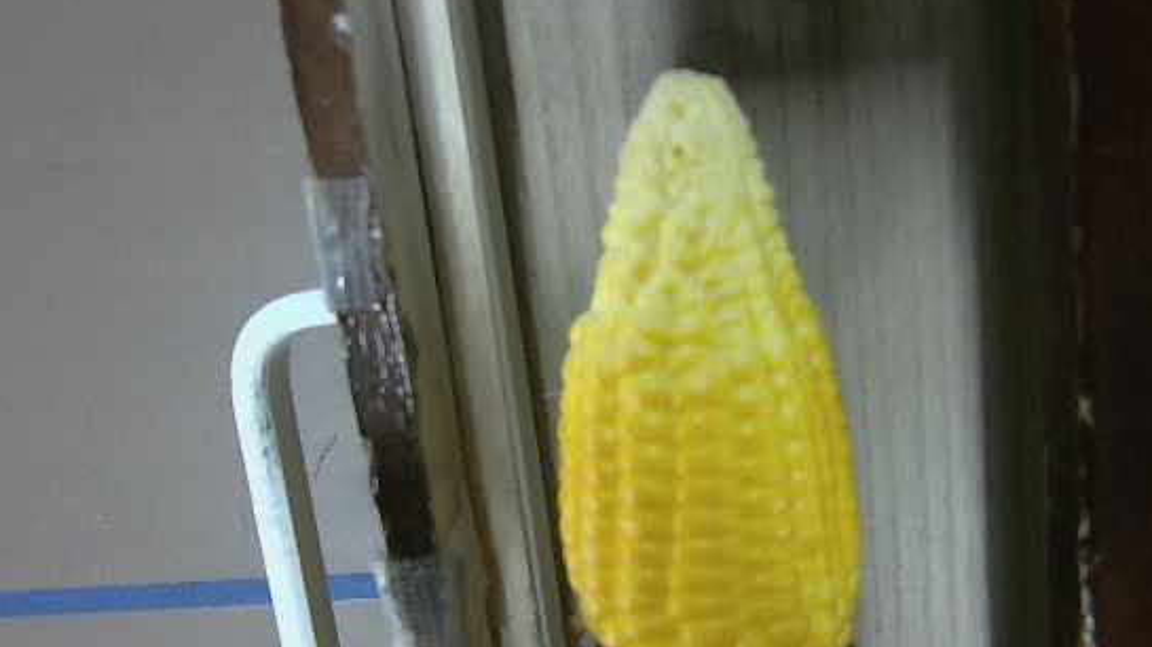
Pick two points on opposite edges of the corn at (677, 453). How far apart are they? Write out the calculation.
Physical size ≈ 4.1 cm
Edges: (561, 453), (848, 453)
Apparent size = 848 - 561 = 287 px
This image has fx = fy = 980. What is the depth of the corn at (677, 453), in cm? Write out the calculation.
Distance = focal length · physical size / apparent size = 980 · 4.1 / 287 = 14.0 cm
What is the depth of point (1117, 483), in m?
0.141
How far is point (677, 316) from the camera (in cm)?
13.2
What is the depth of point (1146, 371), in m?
0.138
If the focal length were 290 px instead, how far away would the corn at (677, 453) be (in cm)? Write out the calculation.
Distance = focal length · physical size / apparent size = 290 · 4.1 / 287 = 4.1 cm
